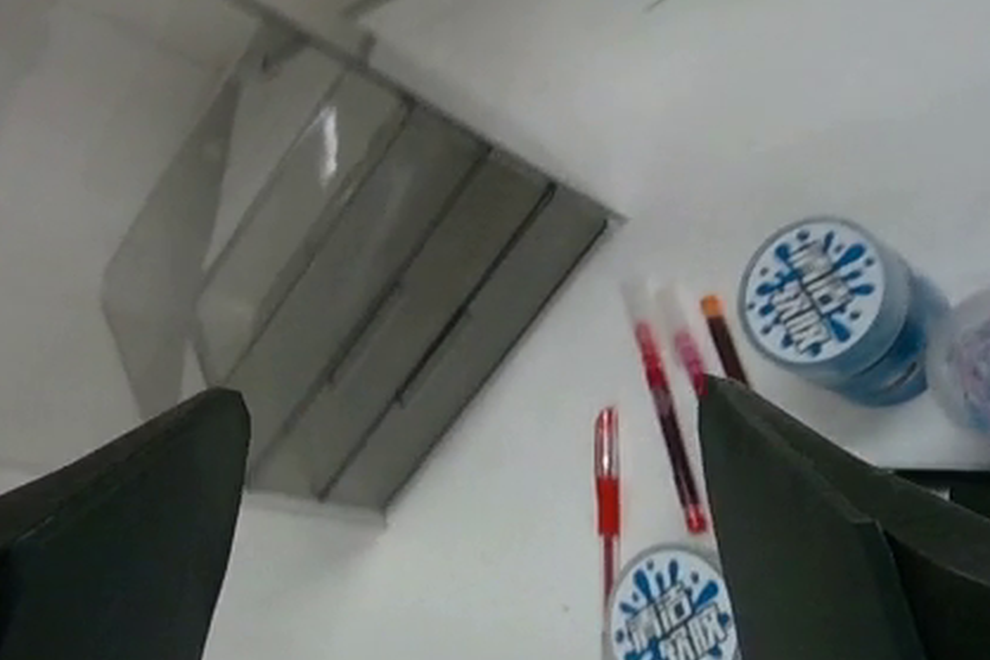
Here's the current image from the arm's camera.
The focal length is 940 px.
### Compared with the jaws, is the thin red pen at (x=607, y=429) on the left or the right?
right

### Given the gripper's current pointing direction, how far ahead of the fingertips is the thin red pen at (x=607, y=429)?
around 0.179 meters

